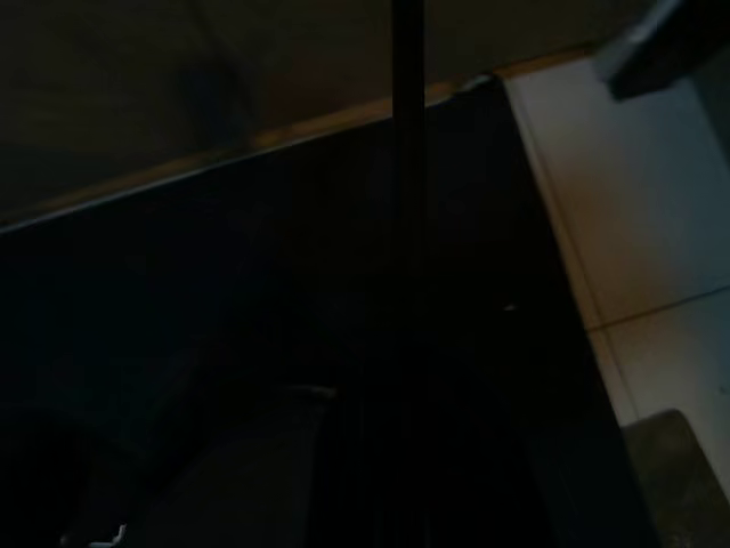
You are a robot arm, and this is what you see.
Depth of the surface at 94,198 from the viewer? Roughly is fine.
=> About 649 millimetres.
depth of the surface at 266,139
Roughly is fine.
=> About 607 millimetres.
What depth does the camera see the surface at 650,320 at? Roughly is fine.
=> About 606 millimetres.
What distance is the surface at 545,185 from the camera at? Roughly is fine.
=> About 630 millimetres.
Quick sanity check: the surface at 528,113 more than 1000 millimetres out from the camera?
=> No.
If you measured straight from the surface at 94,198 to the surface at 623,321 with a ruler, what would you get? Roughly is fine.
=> About 745 millimetres.
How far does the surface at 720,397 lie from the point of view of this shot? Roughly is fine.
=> About 587 millimetres.
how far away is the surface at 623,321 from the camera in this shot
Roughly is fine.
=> About 602 millimetres.
